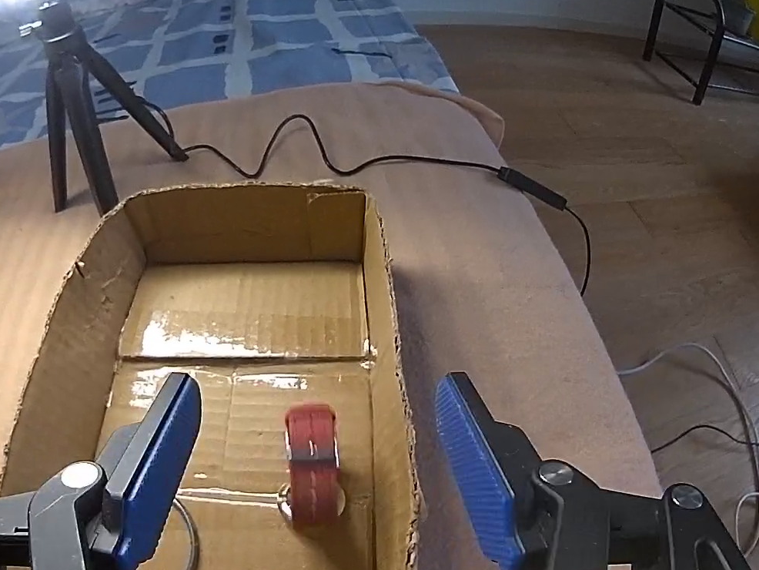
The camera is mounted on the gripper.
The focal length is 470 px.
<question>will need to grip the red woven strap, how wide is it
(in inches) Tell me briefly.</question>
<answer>About 0.8 in.</answer>
